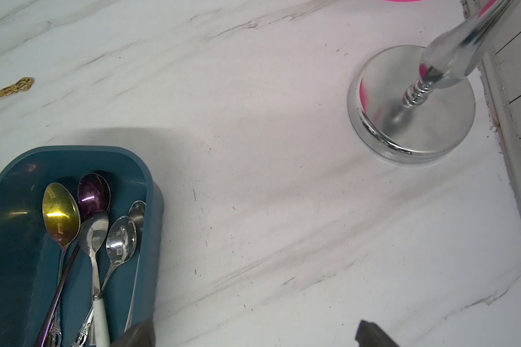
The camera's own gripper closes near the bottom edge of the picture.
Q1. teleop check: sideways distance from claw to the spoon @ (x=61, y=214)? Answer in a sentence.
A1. The off-center distance of the spoon @ (x=61, y=214) from the gripper centerline is 218 mm left.

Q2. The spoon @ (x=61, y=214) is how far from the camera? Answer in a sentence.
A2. The picture puts the spoon @ (x=61, y=214) at a depth of 278 mm.

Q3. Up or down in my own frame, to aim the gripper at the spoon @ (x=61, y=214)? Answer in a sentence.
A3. For pointing at the spoon @ (x=61, y=214), the required vertical shift in the end effector's frame is down.

